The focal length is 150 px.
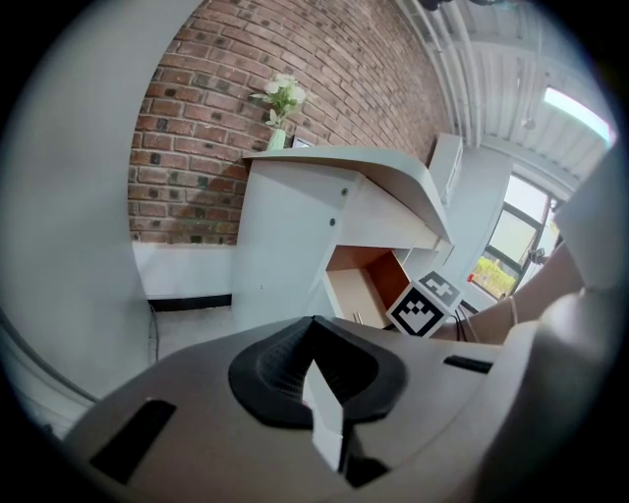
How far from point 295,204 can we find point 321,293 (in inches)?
5.06

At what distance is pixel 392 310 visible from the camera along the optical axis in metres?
0.176

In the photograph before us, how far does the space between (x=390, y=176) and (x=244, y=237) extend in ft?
1.531

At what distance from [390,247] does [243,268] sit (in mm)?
446

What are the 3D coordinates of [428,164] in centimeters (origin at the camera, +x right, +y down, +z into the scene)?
(137.5, -101.6, 136.8)

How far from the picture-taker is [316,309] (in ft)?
0.602

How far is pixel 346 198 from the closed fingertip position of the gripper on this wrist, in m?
0.109

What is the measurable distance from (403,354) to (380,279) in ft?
1.267

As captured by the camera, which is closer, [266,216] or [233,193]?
[266,216]

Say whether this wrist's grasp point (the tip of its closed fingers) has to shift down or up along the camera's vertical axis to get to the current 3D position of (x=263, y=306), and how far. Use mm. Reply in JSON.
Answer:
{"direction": "down", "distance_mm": 78}

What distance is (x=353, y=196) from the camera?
13.8 centimetres

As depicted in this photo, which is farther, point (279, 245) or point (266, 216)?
point (266, 216)

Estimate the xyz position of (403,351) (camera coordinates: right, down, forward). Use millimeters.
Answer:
(44, 50, 57)

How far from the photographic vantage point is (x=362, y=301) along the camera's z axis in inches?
13.86

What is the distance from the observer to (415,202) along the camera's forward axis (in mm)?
155

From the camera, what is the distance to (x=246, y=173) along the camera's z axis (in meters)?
0.516

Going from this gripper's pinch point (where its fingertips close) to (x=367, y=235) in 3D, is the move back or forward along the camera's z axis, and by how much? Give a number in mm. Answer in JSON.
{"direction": "forward", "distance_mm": 82}

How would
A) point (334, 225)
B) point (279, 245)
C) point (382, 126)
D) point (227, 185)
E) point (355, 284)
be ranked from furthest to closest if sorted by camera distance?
point (382, 126) > point (227, 185) > point (355, 284) > point (279, 245) > point (334, 225)

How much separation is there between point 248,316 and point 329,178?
482mm

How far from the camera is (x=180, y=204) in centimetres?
42.5

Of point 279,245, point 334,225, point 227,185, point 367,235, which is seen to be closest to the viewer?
point 334,225

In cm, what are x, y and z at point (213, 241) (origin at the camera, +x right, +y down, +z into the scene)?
(-43.0, -3.4, 57.1)

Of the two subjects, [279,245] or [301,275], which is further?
[279,245]

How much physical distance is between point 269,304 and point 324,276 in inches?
6.62

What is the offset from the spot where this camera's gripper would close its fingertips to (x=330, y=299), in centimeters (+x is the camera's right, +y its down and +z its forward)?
(1.3, 0.6, 5.9)

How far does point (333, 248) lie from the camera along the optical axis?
0.531 feet

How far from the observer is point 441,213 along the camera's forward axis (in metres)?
0.155
